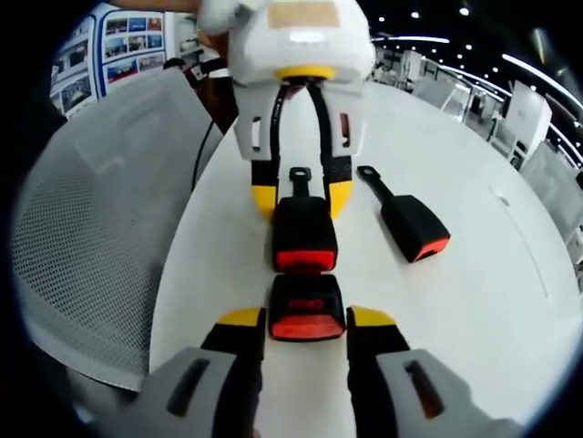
Let me know the depth of pixel column 395, row 286. 15.1cm
How far would I have to move to get from pixel column 437, row 140 to pixel column 420, row 225 in a straight line? 44.4cm
Which is nearer to the camera, would you say: pixel column 190, row 181 or pixel column 420, row 225? pixel column 420, row 225
I'm trying to tell which is farther from the camera, pixel column 290, row 171 or pixel column 186, row 211. pixel column 290, row 171
Who's closer to the camera, pixel column 352, row 191 or pixel column 437, row 140? pixel column 352, row 191
what's the real distance pixel column 395, row 286 to pixel column 186, row 211 24.2cm
How far from pixel column 190, row 181 is pixel column 290, row 171? 15.5cm
